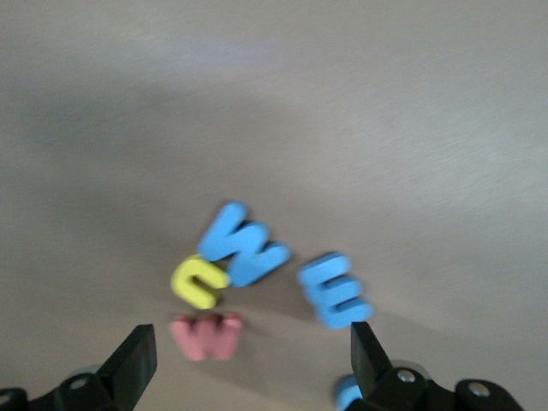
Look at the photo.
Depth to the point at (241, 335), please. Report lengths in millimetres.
roughly 182 mm
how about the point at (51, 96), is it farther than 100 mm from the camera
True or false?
true
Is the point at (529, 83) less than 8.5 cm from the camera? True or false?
false
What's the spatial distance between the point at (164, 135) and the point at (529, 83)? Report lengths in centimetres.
roughly 16.9 cm
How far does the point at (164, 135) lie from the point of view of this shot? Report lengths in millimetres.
roughly 162 mm
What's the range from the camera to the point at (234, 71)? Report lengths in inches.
roughly 6.1 in
